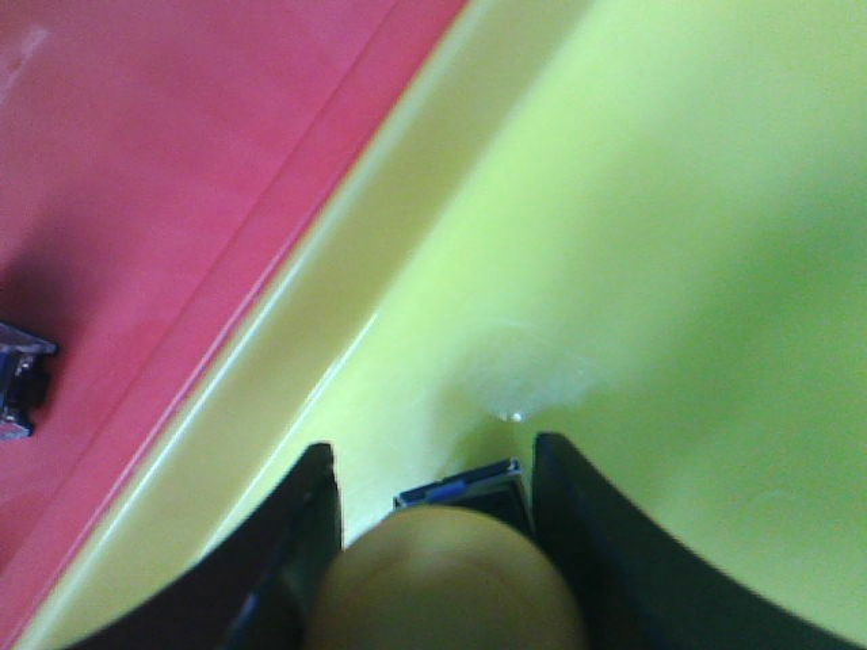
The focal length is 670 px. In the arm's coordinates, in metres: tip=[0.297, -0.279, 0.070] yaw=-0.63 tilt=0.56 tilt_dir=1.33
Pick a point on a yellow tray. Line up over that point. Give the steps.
Yellow tray: pixel (594, 237)
Where the gripper would land: (446, 492)
Error right in the picture ≈ 0.027 m
Error up in the picture ≈ 0.057 m
Picture right, in the arm's axes = (cos(yaw), sin(yaw)) = (cos(-0.63), sin(-0.63)) = (0.808, -0.589)
Picture up, in the arm's axes = (-sin(yaw), cos(yaw)) = (0.589, 0.808)
Move = error right × picture right + error up × picture up = 0.027 × (0.808, -0.589) + 0.057 × (0.589, 0.808) = (0.055, 0.030) m
New position = tip + move = (0.297, -0.279) + (0.055, 0.030) = (0.352, -0.249) m
Distance to move = √(0.055² + 0.030²) = 0.063 m
Already lined up (within 0.02 m)? 0.063 ≥ 0.02, so no
